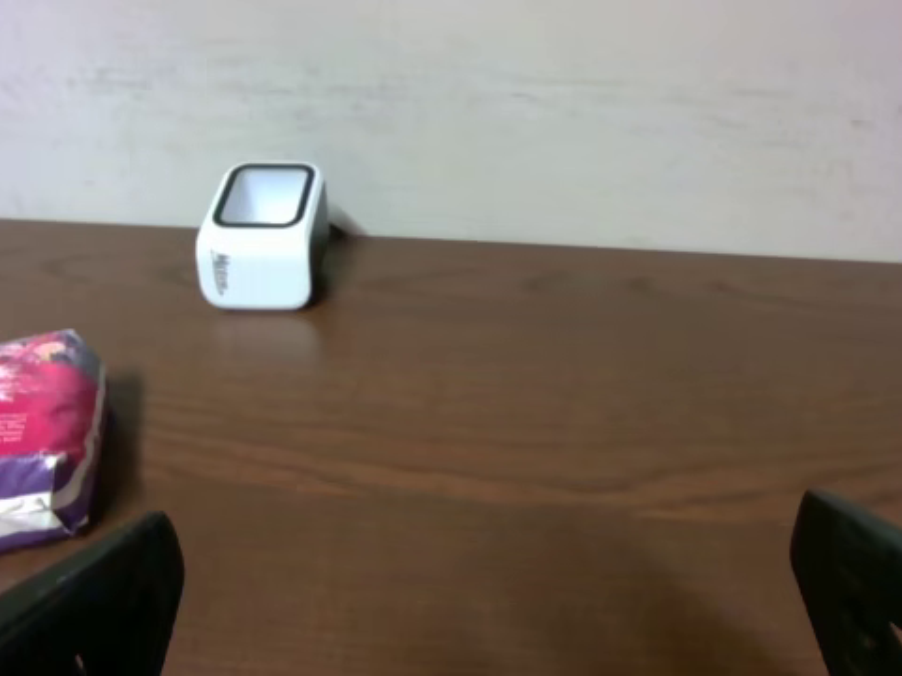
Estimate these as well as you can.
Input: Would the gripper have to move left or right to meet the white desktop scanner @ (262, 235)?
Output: left
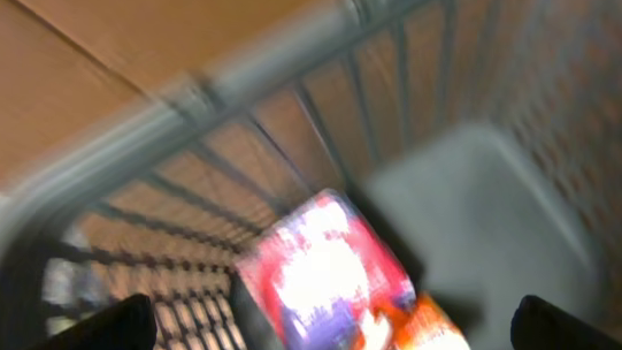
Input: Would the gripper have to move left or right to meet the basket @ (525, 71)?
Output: right
